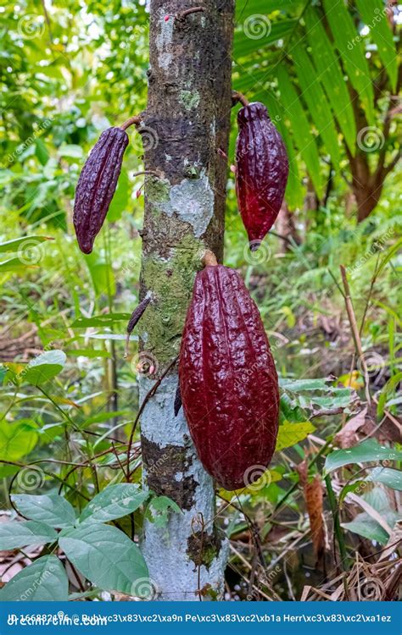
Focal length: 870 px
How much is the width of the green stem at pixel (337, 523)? Approx. 0.6 cm
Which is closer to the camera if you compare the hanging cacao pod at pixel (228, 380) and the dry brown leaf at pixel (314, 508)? The hanging cacao pod
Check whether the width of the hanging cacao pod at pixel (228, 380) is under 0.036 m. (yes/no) No
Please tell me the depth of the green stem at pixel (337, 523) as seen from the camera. Approx. 88.8 cm
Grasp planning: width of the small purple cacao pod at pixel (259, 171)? Approx. 5.0 cm
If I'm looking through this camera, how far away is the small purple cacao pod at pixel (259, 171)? Approx. 82.2 cm
